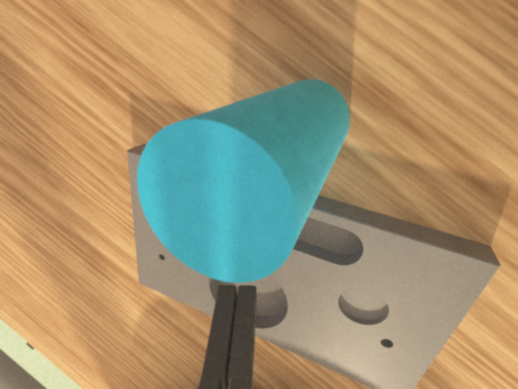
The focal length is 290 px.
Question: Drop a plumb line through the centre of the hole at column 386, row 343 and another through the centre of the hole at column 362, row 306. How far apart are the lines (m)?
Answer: 0.023 meters

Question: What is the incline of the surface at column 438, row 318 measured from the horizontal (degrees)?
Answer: 0°

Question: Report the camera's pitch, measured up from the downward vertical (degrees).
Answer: 33°

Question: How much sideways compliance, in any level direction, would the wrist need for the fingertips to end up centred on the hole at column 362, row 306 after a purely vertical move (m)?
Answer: 0.053 meters

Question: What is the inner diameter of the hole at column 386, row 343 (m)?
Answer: 0.006 meters

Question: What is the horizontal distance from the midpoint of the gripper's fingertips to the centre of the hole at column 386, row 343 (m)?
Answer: 0.070 meters

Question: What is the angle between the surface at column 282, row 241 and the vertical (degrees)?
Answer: 90°

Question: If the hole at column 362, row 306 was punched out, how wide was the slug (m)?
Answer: 0.022 meters

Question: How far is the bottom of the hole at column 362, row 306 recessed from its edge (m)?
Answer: 0.003 meters

